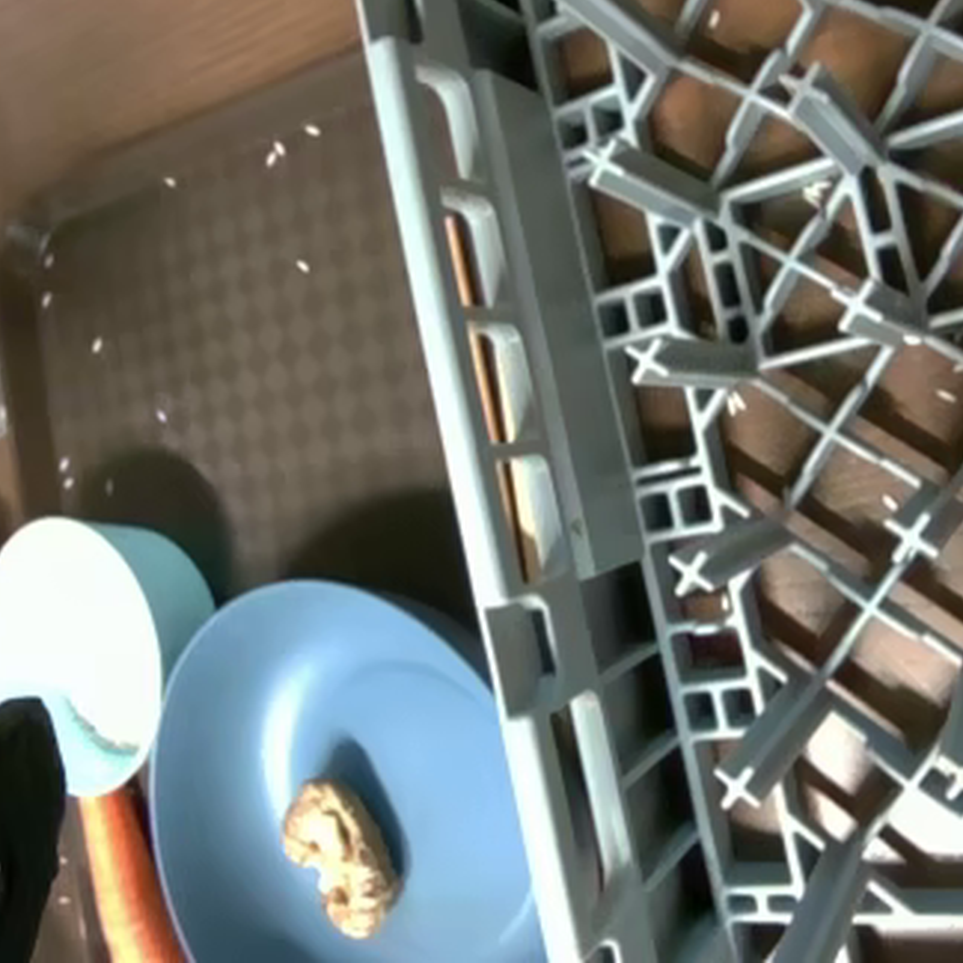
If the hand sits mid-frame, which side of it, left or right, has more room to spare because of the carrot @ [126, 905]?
right
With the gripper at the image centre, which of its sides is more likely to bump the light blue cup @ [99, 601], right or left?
left
